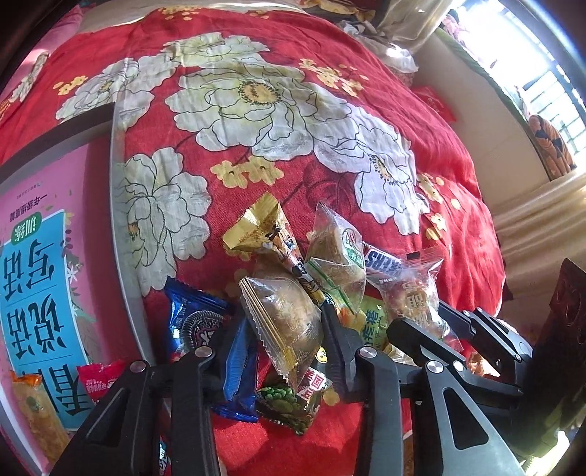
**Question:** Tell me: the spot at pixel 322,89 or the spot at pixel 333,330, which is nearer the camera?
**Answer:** the spot at pixel 333,330

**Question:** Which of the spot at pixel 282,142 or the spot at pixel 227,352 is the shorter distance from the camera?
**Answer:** the spot at pixel 227,352

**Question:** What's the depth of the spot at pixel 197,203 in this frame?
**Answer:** approximately 5.6 inches

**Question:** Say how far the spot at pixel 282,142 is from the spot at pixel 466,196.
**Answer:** approximately 11.3 inches

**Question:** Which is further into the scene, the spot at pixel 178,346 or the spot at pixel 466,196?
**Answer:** the spot at pixel 466,196

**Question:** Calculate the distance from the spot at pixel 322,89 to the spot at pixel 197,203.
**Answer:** approximately 7.2 inches

